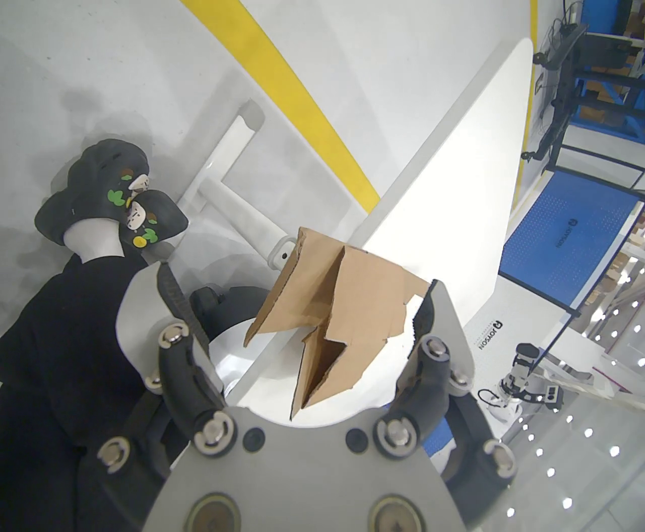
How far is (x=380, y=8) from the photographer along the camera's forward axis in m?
0.695

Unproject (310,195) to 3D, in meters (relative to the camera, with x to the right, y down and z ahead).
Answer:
(0.007, -0.281, 0.912)

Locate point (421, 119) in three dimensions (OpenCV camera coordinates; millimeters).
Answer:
(516, -687, 1067)

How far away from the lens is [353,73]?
76.1 centimetres

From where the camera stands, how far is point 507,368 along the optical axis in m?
2.624

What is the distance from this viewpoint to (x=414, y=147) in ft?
3.741

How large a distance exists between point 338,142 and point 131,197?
0.690 m

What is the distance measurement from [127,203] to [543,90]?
114.84 inches

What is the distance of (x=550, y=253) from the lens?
2752 mm

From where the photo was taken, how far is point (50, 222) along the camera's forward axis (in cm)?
42.4

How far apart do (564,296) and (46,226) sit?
13.282 feet

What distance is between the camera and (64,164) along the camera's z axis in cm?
47.1

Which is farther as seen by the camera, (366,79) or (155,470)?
(366,79)

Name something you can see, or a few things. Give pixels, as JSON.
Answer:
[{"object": "carton", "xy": [347, 312]}]

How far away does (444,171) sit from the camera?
0.201m

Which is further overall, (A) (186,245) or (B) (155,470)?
(A) (186,245)

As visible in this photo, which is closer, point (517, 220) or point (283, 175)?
point (283, 175)

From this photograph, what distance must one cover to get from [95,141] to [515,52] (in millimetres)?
705
